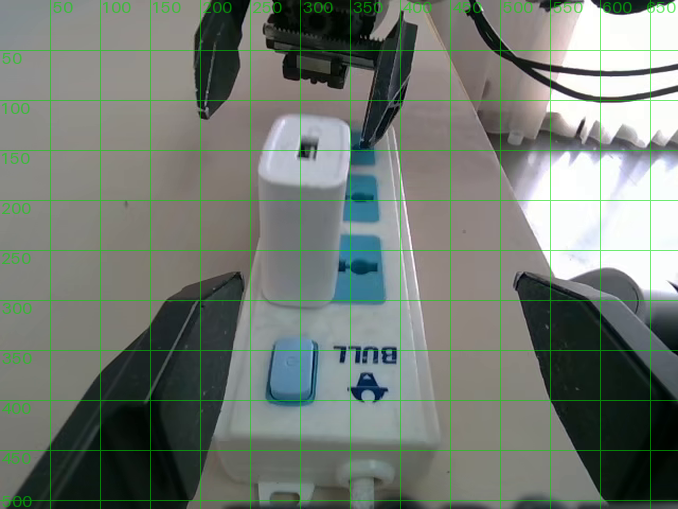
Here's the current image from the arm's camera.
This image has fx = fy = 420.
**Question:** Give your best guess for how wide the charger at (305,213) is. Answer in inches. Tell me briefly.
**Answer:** Probably around 0.9 inches.

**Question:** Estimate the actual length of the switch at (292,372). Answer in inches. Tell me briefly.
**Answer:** Probably 0.8 inches.

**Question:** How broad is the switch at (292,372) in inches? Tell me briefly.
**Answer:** Just about 0.5 inches.

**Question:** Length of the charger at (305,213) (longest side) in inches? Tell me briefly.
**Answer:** About 2.4 inches.

